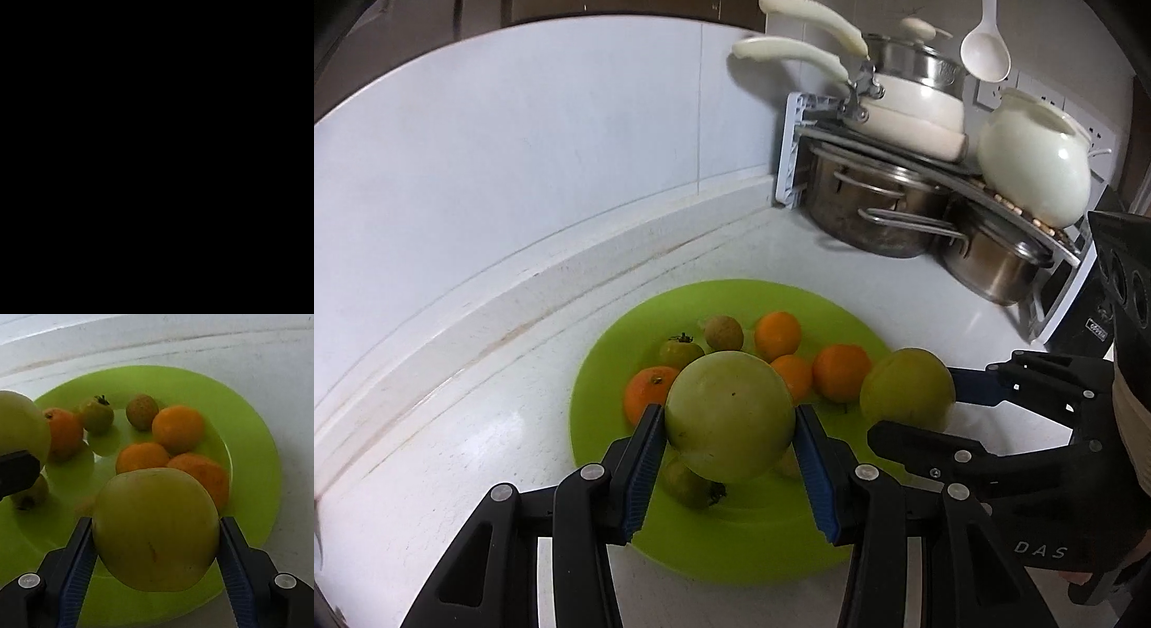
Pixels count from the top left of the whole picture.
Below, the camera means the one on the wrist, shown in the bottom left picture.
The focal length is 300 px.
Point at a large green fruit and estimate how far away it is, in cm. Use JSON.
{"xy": [4, 423], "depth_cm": 12.7}
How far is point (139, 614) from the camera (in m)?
0.13
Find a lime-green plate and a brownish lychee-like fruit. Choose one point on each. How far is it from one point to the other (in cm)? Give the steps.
Lime-green plate: at (255, 449), depth ≈ 19.6 cm
Brownish lychee-like fruit: at (140, 410), depth ≈ 22.5 cm
Offset across the image ≈ 8.4 cm
Depth offset = 22.5 - 19.6 = 2.9 cm
Distance = √(offset across the image² + depth offset²) = √(8.4² + 2.9²) = 8.9 cm
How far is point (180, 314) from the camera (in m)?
0.32
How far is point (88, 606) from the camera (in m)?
0.14
